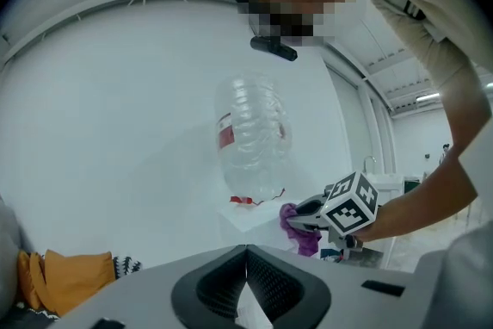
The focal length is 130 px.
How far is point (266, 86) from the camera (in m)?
0.40
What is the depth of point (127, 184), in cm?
49.7
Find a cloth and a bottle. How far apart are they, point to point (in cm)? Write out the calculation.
Cloth: at (294, 232), depth ≈ 31.2 cm
Bottle: at (252, 139), depth ≈ 38.0 cm
Difference in the image plane ≈ 27.9 cm
Depth difference = 38.0 - 31.2 = 6.8 cm
Total distance = √(difference in the image plane² + depth difference²) = √(27.9² + 6.8²) = 28.7 cm
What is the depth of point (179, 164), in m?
0.59
